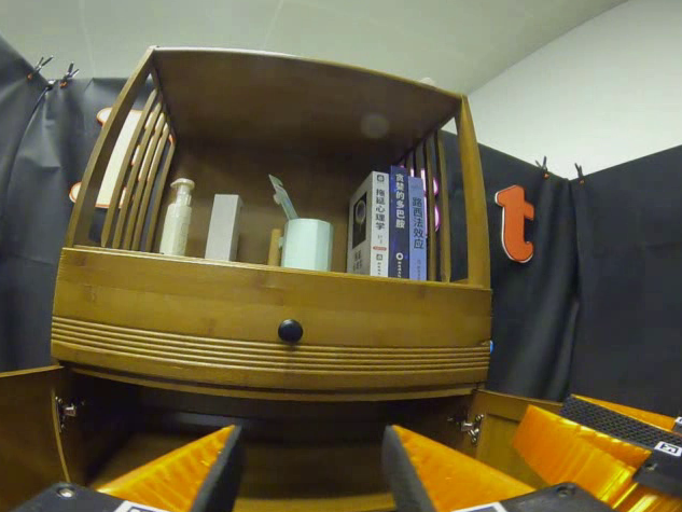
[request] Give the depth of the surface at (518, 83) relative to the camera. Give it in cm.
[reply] Close to 165.3 cm.
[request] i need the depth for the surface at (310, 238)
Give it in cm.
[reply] Around 52.0 cm.
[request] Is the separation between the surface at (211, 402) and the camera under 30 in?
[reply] yes
